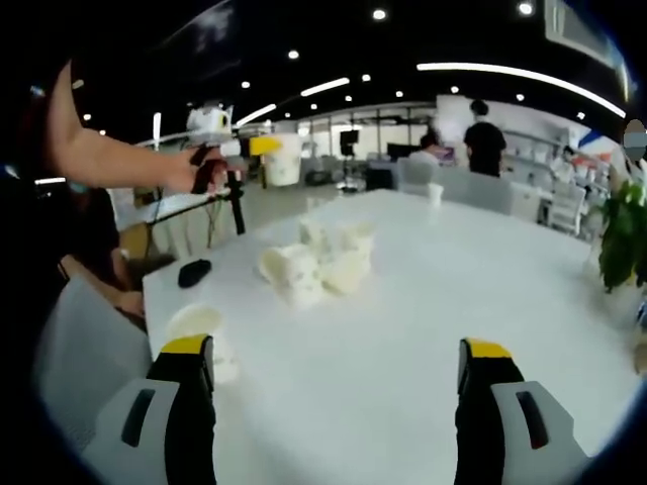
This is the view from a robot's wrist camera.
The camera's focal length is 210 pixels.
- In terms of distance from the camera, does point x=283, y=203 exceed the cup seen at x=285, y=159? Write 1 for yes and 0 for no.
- 1
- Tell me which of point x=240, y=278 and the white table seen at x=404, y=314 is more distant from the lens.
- Point x=240, y=278, by depth.
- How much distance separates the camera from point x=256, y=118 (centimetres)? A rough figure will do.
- 510 centimetres from the camera.
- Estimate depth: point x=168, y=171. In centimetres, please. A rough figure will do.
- The camera is 27 centimetres from point x=168, y=171.
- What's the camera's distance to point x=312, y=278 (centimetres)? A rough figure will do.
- It's about 33 centimetres away.
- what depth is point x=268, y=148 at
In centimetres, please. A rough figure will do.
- 28 centimetres or so.
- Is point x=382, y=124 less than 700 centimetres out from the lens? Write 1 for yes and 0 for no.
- 1
